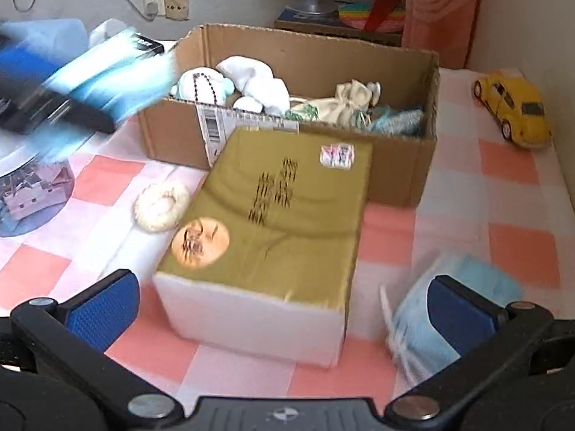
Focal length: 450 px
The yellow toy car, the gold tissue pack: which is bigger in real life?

gold tissue pack

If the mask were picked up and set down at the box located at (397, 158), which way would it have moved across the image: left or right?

right

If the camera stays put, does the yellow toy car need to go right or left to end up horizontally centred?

left

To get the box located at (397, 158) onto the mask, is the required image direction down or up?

up

